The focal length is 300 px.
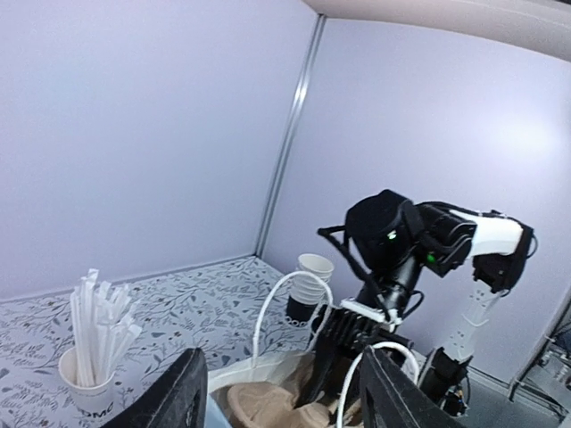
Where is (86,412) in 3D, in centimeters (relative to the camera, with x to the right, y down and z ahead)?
(-30.9, 31.8, 33.4)

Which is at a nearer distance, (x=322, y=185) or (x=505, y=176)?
(x=505, y=176)

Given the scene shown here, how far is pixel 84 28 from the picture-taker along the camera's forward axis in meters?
0.455

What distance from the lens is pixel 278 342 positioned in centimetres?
69.2

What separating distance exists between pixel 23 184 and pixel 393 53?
104.8 cm

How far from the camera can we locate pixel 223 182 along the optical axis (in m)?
0.931

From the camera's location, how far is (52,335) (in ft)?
1.513

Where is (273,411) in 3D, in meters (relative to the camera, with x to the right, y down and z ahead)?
(-0.009, 0.186, 0.238)

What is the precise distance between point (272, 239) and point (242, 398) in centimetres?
94.5

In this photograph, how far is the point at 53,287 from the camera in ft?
1.929

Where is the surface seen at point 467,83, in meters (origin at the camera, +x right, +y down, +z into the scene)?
(0.519, -0.356, 0.700)

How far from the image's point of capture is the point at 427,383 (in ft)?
1.923

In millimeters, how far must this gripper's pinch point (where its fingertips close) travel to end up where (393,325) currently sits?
224

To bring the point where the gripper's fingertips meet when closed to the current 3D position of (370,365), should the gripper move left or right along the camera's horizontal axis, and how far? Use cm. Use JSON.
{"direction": "right", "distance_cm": 2.9}

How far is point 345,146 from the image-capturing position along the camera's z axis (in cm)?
95.3

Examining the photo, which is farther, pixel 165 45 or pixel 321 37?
pixel 321 37

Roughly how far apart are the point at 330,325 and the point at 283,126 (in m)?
0.921

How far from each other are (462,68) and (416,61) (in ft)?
0.475

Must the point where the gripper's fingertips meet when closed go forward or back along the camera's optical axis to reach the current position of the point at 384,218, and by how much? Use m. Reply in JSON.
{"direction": "forward", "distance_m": 0.185}

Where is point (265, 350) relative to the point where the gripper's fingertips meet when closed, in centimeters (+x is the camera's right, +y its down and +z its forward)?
(-4.1, 27.4, 55.7)

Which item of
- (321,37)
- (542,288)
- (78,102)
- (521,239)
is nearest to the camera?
(521,239)

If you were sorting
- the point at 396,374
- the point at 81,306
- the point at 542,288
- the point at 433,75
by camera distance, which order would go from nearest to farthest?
the point at 396,374, the point at 81,306, the point at 542,288, the point at 433,75

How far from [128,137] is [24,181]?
264 millimetres

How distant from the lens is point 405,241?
28.4 cm

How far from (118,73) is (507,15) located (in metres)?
0.937

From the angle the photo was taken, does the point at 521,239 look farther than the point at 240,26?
No

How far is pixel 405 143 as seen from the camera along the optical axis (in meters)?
0.832
